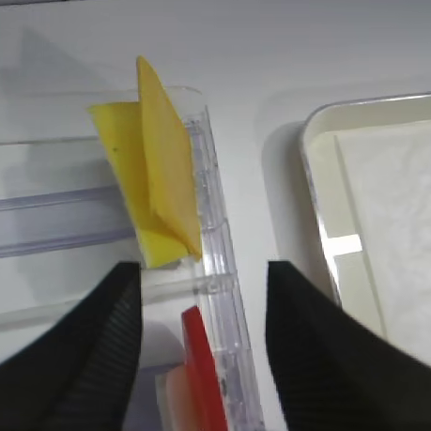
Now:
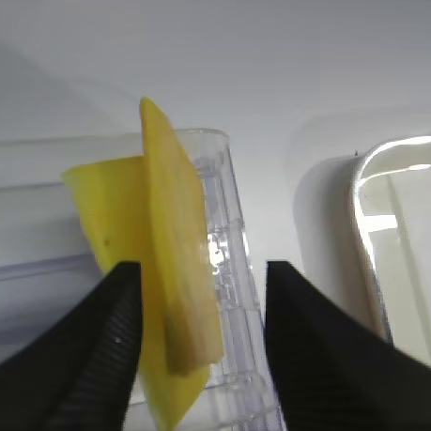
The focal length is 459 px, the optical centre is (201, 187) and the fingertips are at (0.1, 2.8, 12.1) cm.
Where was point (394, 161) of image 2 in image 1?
[335, 122]
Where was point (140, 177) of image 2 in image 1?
[137, 116]
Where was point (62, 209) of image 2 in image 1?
[85, 156]
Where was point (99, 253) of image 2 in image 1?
[110, 156]
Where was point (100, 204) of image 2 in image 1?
[110, 124]
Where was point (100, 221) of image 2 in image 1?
[110, 136]
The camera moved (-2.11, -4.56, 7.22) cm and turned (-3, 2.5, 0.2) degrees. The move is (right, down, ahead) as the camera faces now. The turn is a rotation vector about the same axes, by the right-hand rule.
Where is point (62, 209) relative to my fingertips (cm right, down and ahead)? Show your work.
Match in image 1: (85, 156)
Lens distortion: small
Without the rotation = (85, 156) rotated by (3, -2.5, -0.2) degrees = (63, 132)
Shift in y = 132 − 209 = -77 px
Pixels from centre = 132 − 187 = -55 px
Depth = (focal length × move down − pixels from centre × move ahead) / shift = (459 × (-4.56) − (-55) × 7.22) / (-77) = (-2093.04 − (-397.1)) / (-77) = -1695.94 / (-77) = 22.0 cm
Right of the camera = (x − centre x) × depth / focal length = (62 − 201) × 22.0 / 459 = -6.7 cm
Down from the camera = (y − centre y) × depth / focal length = (209 − 187) × 22.0 / 459 = 1.1 cm
From the fingertips = (right, down, depth) − fingertips = (-6.7, 1.1, 22.0) − (0.1, 2.8, 12.1) = (-6.8, -1.7, 9.9) cm
Would closing now pinch that exact spot? no
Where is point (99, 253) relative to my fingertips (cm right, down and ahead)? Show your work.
Match in image 1: (110, 156)
Lens distortion: small
Without the rotation = (110, 156) rotated by (3, -2.5, -0.2) degrees = (88, 132)
Shift in y = 132 − 253 = -121 px
Pixels from centre = 132 − 187 = -55 px
Depth = (focal length × move down − pixels from centre × move ahead) / shift = (459 × (-4.56) − (-55) × 7.22) / (-121) = (-2093.04 − (-397.1)) / (-121) = -1695.94 / (-121) = 14.0 cm
Right of the camera = (x − centre x) × depth / focal length = (99 − 201) × 14.0 / 459 = -3.1 cm
Down from the camera = (y − centre y) × depth / focal length = (253 − 187) × 14.0 / 459 = 2.0 cm
From the fingertips = (right, down, depth) − fingertips = (-3.1, 2.0, 14.0) − (0.1, 2.8, 12.1) = (-3.2, -0.8, 1.9) cm
Would closing now pinch that exact spot? no
